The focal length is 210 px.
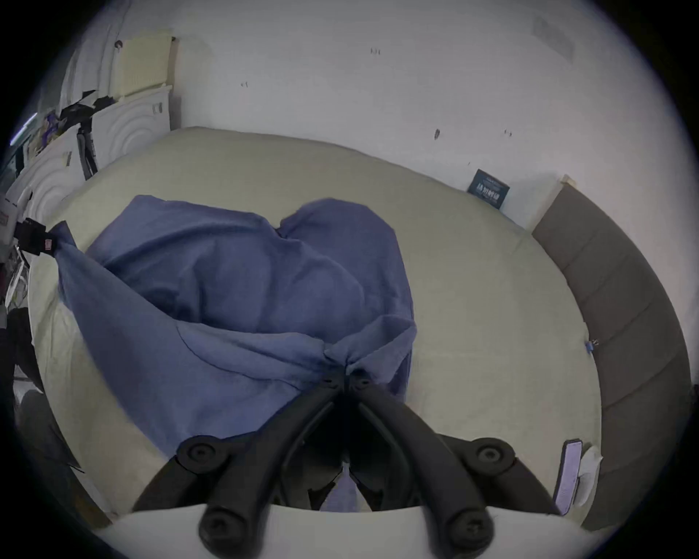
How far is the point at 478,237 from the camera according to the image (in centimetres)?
45.1

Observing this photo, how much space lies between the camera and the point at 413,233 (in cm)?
38.6

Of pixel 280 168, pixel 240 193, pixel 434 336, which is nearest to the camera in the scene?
pixel 434 336

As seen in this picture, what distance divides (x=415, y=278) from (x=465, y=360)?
0.457 ft

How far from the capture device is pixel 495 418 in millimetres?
174

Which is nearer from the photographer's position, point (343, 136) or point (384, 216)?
point (384, 216)

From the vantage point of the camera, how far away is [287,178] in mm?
443

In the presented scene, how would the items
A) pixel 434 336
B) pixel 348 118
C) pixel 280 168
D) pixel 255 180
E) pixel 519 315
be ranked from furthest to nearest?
pixel 348 118 > pixel 280 168 > pixel 255 180 > pixel 519 315 > pixel 434 336

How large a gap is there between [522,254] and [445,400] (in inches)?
20.59

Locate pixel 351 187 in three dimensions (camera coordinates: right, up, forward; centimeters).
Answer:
(0.5, 22.4, 47.0)

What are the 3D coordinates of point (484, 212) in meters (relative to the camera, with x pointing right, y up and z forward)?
(0.480, 0.240, 0.614)

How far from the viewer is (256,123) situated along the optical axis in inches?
30.80

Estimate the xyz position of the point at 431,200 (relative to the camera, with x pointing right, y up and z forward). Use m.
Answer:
(0.236, 0.228, 0.539)

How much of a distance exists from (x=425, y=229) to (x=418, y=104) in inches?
24.44

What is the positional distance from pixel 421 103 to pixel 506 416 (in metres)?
0.959

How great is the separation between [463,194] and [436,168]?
6.45 inches

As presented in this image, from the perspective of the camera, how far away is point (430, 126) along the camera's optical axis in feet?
2.088

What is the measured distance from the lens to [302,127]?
76.4 cm

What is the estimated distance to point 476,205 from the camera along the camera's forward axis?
2.145 ft

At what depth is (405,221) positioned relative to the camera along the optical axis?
1.353ft

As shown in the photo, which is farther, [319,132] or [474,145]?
[319,132]

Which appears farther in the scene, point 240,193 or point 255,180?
point 255,180

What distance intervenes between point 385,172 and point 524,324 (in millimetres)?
593
